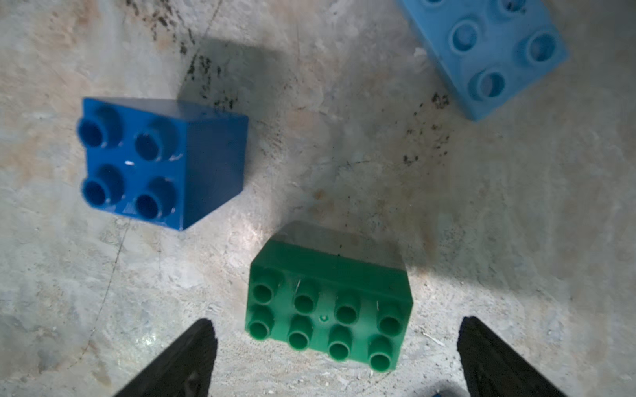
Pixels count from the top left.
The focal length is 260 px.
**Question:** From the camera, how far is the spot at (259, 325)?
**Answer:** About 4.4 inches.

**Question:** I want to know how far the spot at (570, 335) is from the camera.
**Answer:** About 4.4 inches.

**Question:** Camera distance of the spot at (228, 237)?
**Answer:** About 5.0 inches.

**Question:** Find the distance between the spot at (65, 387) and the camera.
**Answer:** About 7.1 inches.

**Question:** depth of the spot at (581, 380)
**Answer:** About 4.6 inches.

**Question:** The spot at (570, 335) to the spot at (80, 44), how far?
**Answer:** About 9.4 inches.

